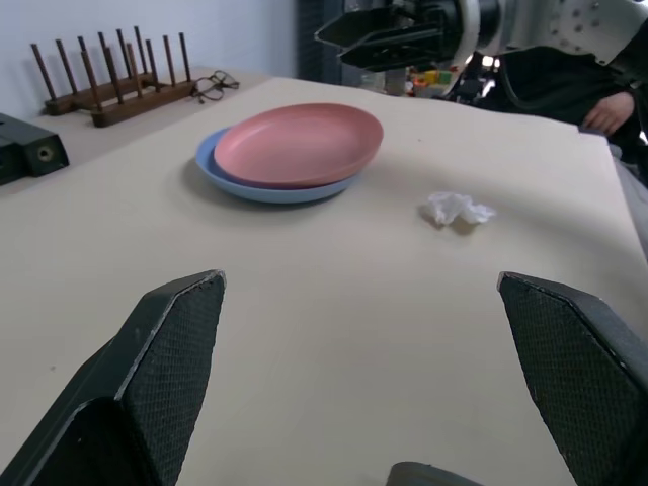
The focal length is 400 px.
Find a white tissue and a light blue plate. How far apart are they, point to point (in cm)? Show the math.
White tissue: pixel (447, 207), depth: about 39.5 cm
Light blue plate: pixel (275, 196), depth: about 38.7 cm
Offset in the image plane: about 16.8 cm
Depth offset = 39.5 - 38.7 = 0.8 cm
Distance = sqrt(offset in the image plane^2 + depth offset^2) = sqrt(16.8^2 + 0.8^2) = 16.8 cm
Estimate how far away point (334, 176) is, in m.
0.396
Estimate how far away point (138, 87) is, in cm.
61.6
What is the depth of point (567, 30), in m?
0.306
